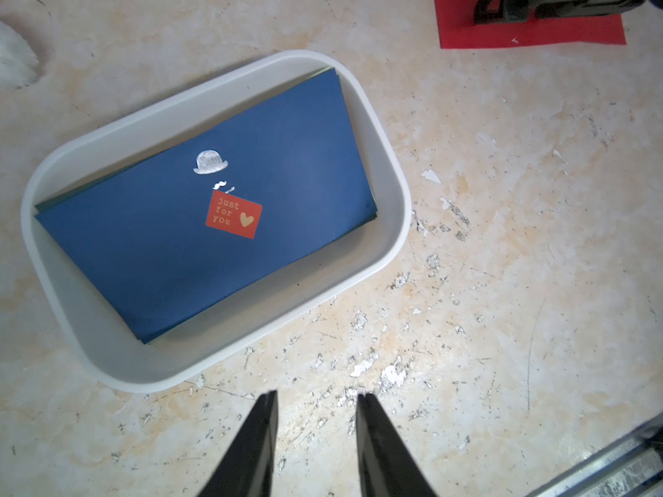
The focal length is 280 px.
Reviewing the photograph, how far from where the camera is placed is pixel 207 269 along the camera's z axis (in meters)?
0.21

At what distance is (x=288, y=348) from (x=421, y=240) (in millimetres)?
158

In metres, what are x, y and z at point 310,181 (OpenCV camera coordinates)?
(-0.017, -0.049, 0.215)

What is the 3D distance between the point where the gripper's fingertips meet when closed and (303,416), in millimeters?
176

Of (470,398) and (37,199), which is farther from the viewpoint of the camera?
(470,398)

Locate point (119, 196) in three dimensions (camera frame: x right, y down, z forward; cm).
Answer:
(-13.9, -3.2, 17.7)

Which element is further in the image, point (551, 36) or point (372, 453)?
point (551, 36)

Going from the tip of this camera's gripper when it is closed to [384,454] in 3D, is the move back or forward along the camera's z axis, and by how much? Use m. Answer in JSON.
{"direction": "back", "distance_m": 0.026}

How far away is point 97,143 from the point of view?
0.18 metres

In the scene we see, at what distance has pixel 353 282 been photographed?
0.19 meters

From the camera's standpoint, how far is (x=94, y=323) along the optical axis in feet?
0.59

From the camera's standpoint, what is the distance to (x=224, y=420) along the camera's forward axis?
0.775ft

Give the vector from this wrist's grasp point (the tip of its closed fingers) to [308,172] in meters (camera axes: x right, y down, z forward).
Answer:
(-0.015, -0.105, 0.117)

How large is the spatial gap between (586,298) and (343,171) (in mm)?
283

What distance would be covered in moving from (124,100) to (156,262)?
15.9 cm

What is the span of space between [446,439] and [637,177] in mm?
335

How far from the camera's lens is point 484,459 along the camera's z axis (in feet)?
0.87

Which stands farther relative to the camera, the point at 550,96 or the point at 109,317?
the point at 550,96

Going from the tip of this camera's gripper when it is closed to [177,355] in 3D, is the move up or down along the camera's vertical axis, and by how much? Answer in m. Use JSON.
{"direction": "down", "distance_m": 0.035}

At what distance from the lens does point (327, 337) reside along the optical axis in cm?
25.4

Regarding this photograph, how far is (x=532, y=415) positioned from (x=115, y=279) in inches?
14.95

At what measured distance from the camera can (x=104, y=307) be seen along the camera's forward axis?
0.20 metres

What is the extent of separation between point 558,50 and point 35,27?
0.52 m

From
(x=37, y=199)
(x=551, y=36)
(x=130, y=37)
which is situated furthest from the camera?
(x=551, y=36)

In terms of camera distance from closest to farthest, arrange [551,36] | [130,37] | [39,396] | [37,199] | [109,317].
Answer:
1. [37,199]
2. [109,317]
3. [39,396]
4. [130,37]
5. [551,36]

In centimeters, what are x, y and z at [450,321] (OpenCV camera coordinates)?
(11.4, 6.6, 27.2)

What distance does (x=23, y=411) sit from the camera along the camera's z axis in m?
0.21
